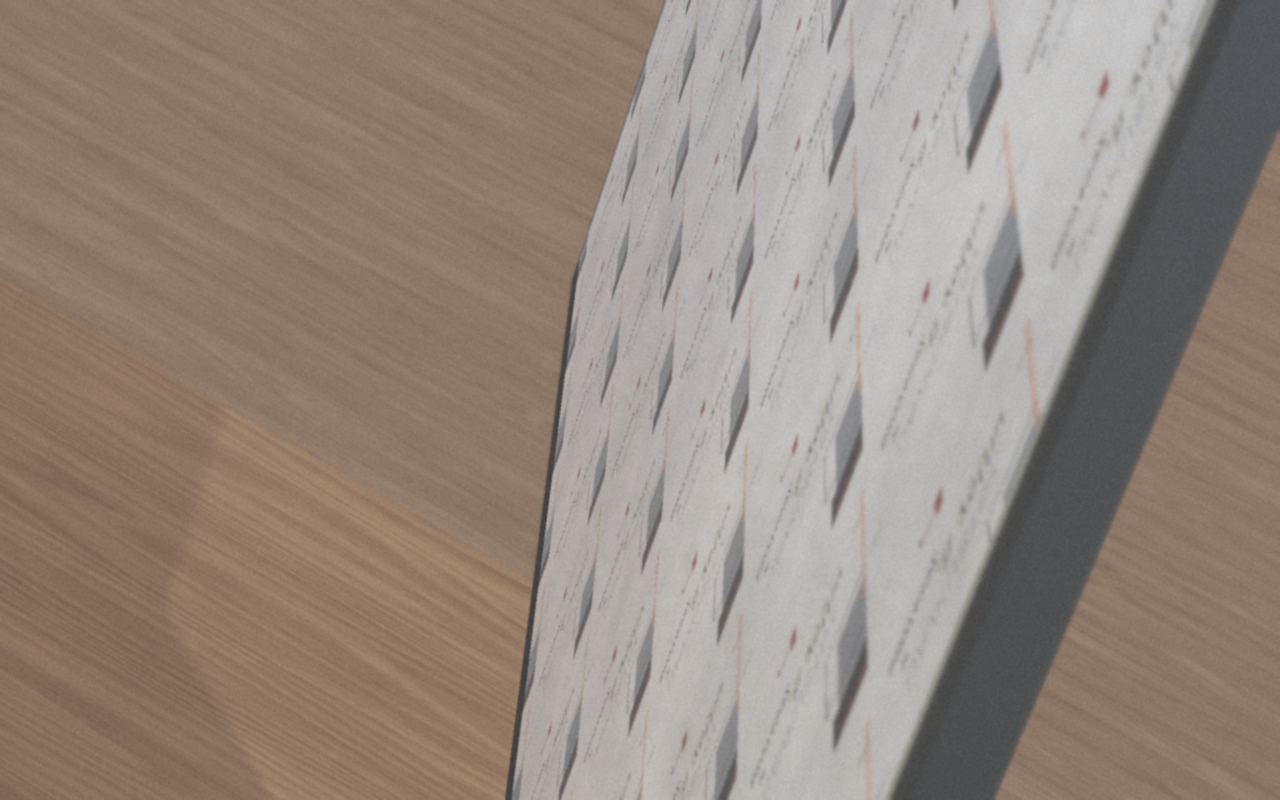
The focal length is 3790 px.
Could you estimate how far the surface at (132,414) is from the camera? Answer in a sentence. The distance from the camera to the surface at (132,414) is 107.4 cm.
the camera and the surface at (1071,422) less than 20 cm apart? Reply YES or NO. NO
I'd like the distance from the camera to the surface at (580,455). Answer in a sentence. The range from the camera to the surface at (580,455) is 83.5 cm.
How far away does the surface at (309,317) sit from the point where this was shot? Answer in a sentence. Along the camera's viewing axis, the surface at (309,317) is 283.3 cm out.
